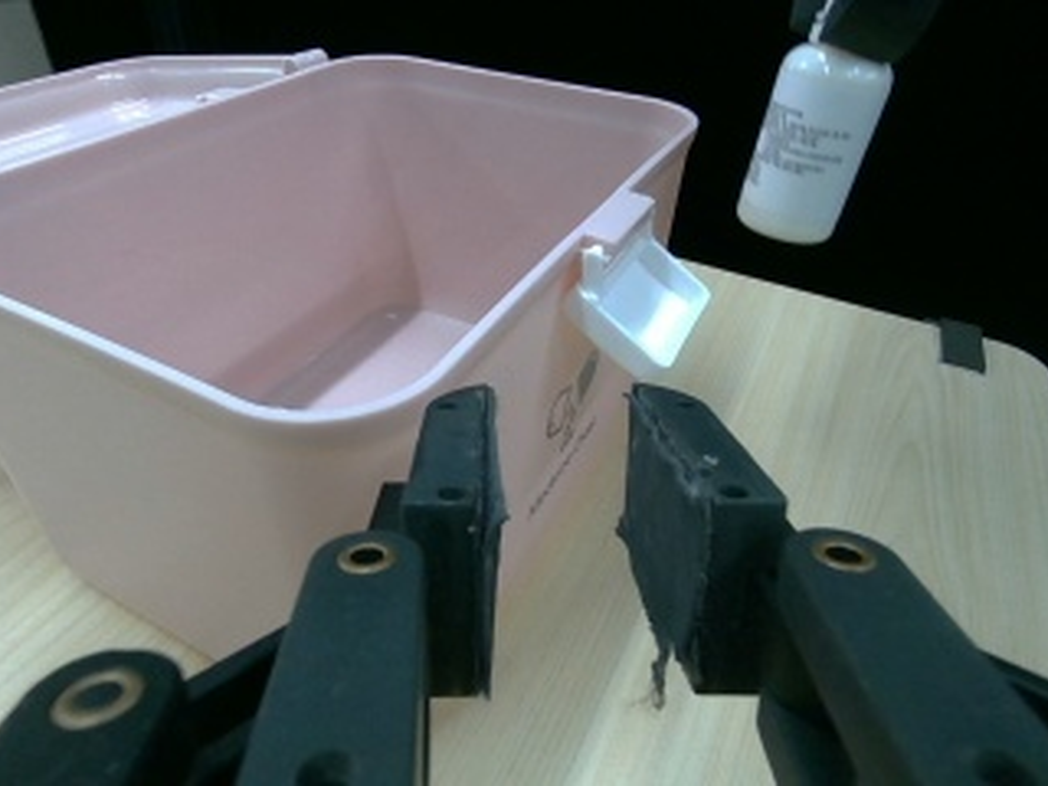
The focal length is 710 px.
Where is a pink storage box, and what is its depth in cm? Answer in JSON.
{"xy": [207, 293], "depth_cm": 27.4}
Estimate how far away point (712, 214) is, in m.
0.893
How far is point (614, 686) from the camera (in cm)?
21.3
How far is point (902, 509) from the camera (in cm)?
28.0
